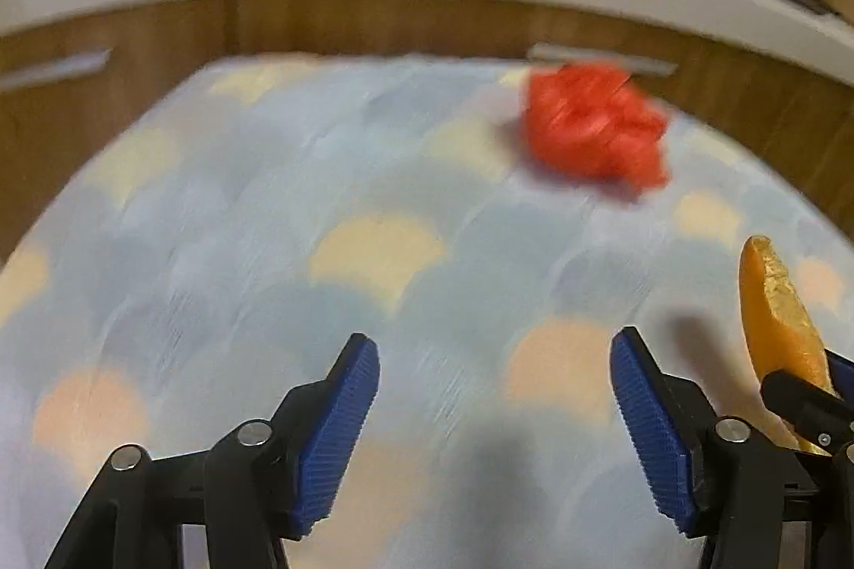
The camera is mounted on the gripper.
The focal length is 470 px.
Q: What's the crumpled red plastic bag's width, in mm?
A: 82
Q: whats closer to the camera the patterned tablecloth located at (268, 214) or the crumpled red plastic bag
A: patterned tablecloth
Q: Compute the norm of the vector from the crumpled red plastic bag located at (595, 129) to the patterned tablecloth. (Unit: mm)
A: 168
